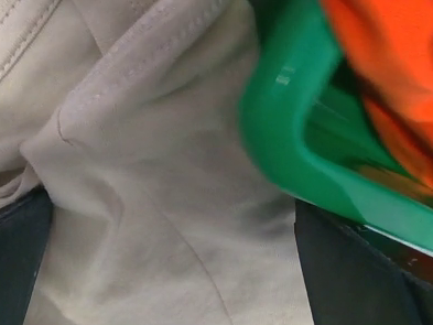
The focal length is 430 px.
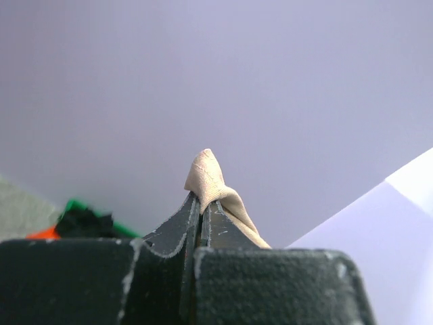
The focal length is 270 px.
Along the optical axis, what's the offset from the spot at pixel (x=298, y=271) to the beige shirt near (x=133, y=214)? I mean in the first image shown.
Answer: I'd say -1.3 in.
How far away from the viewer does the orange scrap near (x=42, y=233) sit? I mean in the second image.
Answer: 26.0 in, roughly.
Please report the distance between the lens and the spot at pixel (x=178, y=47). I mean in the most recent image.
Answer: Roughly 25.3 in from the viewpoint.
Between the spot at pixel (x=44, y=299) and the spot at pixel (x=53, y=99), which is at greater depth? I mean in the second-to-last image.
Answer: I think the spot at pixel (x=44, y=299).
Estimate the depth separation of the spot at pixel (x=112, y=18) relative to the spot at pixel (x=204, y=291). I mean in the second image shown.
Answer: 21.9 in, approximately.
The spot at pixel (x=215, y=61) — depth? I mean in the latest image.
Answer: Close to 26.7 in.
